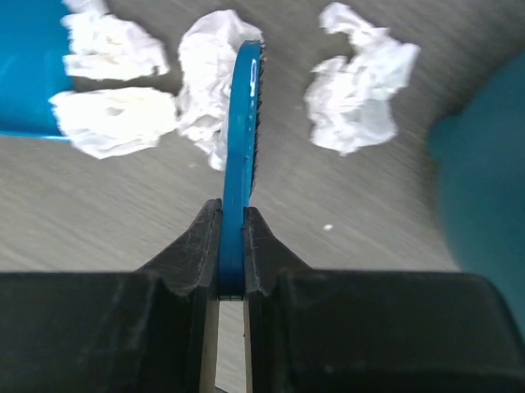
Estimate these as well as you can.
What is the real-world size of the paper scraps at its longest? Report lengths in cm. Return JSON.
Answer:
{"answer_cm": 8.0}
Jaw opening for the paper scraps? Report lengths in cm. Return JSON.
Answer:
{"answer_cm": 4.6}
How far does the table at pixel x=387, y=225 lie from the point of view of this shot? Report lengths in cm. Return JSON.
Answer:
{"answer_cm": 28.1}
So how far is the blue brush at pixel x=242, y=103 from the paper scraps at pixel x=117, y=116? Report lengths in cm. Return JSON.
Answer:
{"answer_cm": 12.3}
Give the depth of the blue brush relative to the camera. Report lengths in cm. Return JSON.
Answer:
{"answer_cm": 15.7}
